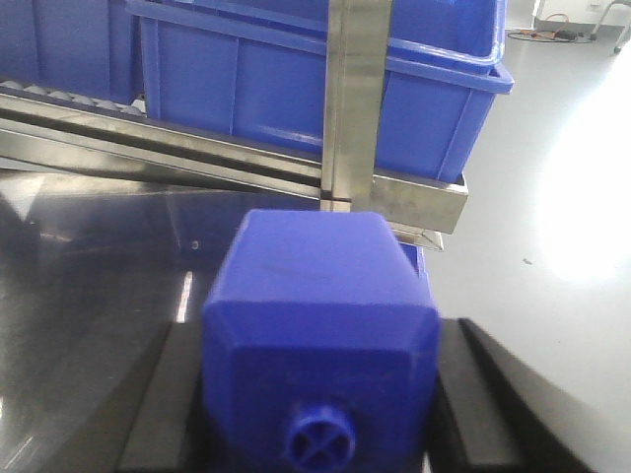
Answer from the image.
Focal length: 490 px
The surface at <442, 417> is 25.0 centimeters above the table.
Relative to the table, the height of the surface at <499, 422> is 25.2 centimeters.
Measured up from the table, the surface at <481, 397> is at 25.0 centimeters.
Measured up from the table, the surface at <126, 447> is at 25.3 centimeters.
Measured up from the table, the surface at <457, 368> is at 24.9 centimeters.
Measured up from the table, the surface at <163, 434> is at 25.1 centimeters.
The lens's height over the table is 32.1 centimeters.
